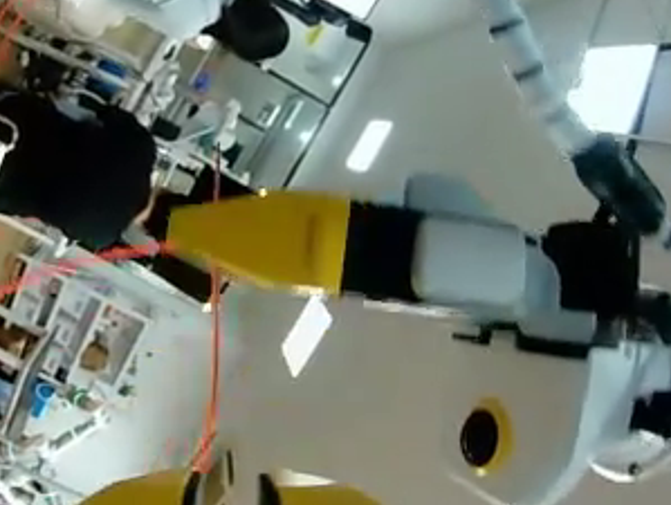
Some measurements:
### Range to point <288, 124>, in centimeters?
Looks like 603.9 centimeters.

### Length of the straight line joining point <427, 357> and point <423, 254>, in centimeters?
It's about 256.9 centimeters.

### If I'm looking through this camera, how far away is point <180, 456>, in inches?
Looks like 188.5 inches.

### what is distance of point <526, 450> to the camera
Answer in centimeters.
Maybe 14.4 centimeters.

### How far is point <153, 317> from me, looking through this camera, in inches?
Looks like 180.7 inches.

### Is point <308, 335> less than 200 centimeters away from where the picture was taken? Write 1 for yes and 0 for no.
0

